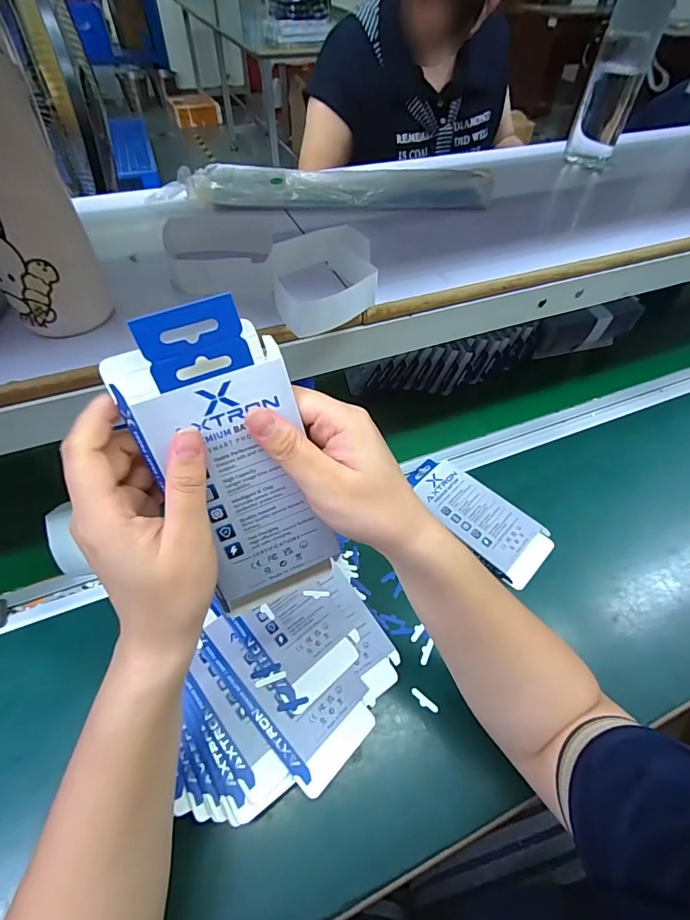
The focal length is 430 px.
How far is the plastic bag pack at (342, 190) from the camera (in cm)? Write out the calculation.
Endpoints: (161, 188), (491, 193)
Actual span: about 37.2 cm
Span in pixels = sqrt((491 - 161)^2 + (193 - 188)^2) = 330 px
Distance = focal length * actual span / span in pixels = 430 * 37.2 / 330 = 48.5 cm
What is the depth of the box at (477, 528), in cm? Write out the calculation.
Endpoints: (416, 468), (540, 567)
Actual span: about 18.3 cm
Span in pixels = sqrt((540 - 416)^2 + (567 - 468)^2) = 159 px
Distance = focal length * actual span / span in pixels = 430 * 18.3 / 159 = 49.5 cm
